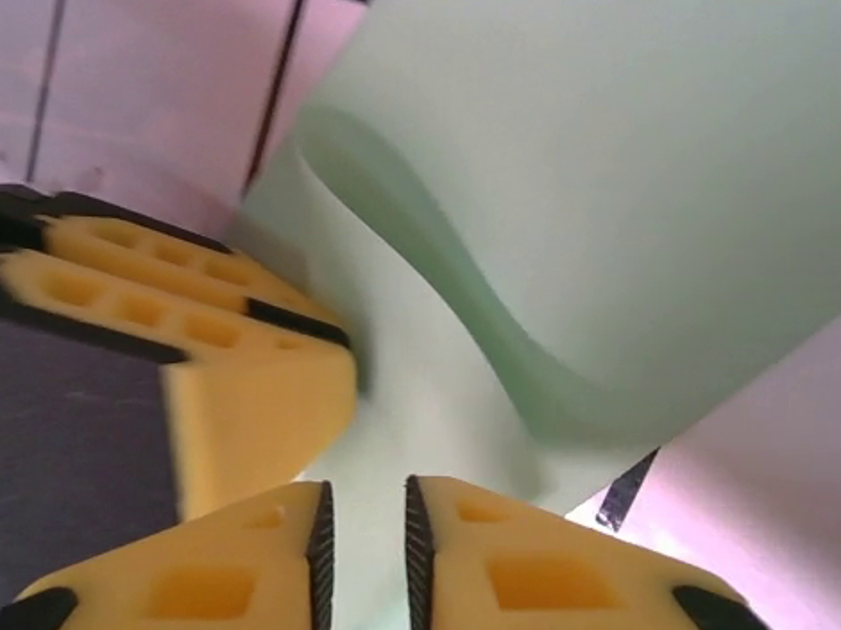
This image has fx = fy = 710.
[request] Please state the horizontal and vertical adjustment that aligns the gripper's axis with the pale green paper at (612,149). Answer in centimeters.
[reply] right: 3.9 centimeters, up: 3.7 centimeters
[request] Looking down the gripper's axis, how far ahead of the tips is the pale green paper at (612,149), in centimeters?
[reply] 4.0 centimeters
